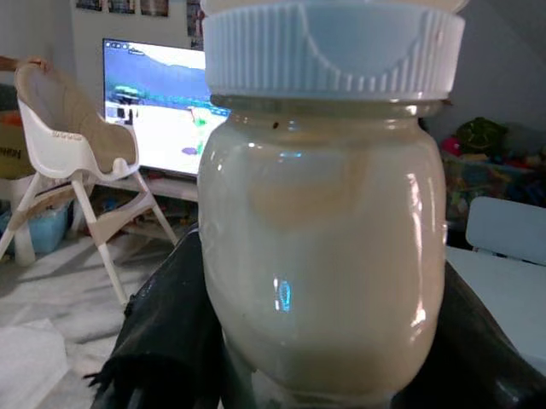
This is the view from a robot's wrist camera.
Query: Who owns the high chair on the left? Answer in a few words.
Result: Can't tell from the photo.
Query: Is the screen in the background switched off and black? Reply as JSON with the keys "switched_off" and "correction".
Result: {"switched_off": false, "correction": "The screen is on and shows a bright, colourful picture with a lot of blue and white."}
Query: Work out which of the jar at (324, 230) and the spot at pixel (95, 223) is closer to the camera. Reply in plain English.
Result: The jar at (324, 230) is closest.
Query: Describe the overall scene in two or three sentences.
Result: A clear jar with a ribbed white lid and pale, cream-coloured contents fills the middle of the view, with black gripper parts on either side of it. Behind it is a room with a high chair on the left, a switched-on screen against the wall and a white chair on the right. Pictures hang on the wall above the screen, and the floor on the left has a pale covering.
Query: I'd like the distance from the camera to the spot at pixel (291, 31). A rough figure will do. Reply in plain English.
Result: I'd estimate 6 centimeters.
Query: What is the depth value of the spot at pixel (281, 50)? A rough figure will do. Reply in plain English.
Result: Somewhere near 6 centimeters.
